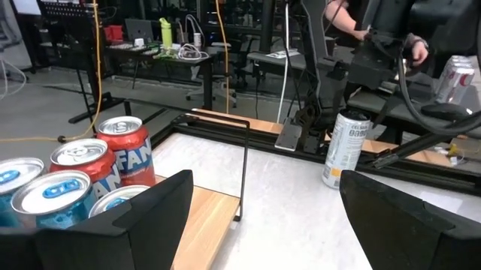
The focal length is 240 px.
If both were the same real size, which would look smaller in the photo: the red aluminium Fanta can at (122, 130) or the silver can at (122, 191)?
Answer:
the red aluminium Fanta can
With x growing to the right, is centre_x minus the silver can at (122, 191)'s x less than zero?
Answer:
no
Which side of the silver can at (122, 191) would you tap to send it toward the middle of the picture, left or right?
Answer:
left
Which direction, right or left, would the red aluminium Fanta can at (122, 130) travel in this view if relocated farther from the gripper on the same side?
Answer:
left
